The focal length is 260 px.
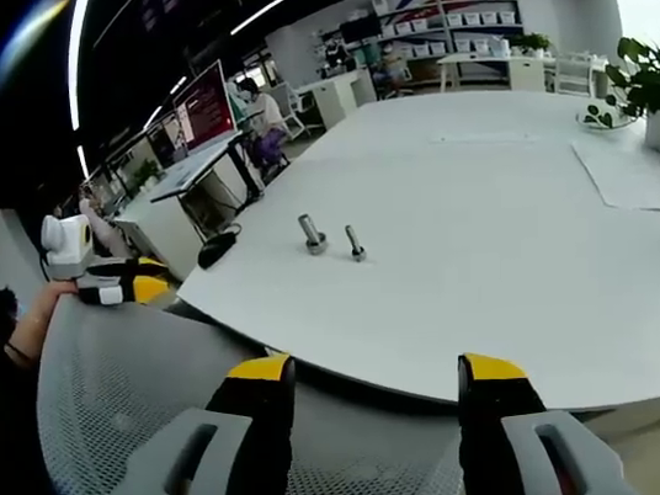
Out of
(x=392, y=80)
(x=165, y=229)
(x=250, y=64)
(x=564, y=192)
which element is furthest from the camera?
(x=250, y=64)

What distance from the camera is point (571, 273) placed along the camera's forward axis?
0.216 meters

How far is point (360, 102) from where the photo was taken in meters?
3.878

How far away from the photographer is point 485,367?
0.077 meters

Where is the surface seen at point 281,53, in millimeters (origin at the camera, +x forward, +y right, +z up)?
(4515, -1248, 4244)

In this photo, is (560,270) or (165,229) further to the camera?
(165,229)

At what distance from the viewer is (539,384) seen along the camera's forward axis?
0.161 meters

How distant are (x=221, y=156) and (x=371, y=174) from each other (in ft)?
1.400

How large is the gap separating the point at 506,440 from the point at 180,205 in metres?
2.381

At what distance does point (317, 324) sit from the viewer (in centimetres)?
33.0

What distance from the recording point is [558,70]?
1488 mm

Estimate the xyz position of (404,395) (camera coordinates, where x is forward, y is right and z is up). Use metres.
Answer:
(0.228, 0.072, -0.154)

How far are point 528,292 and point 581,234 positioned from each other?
146 millimetres

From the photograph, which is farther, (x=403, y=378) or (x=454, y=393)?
(x=403, y=378)

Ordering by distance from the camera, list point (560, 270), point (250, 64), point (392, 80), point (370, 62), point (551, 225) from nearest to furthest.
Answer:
point (560, 270)
point (551, 225)
point (370, 62)
point (392, 80)
point (250, 64)

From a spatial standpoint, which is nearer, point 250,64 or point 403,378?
point 403,378

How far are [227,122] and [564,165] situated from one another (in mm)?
878

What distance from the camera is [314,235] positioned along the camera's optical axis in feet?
1.391

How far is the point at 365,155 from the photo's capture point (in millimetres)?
667

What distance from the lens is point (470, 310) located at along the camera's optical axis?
25.6 cm

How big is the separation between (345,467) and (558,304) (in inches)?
11.48

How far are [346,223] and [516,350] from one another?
34.6 centimetres

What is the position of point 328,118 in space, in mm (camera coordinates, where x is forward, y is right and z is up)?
(3538, -74, 1908)
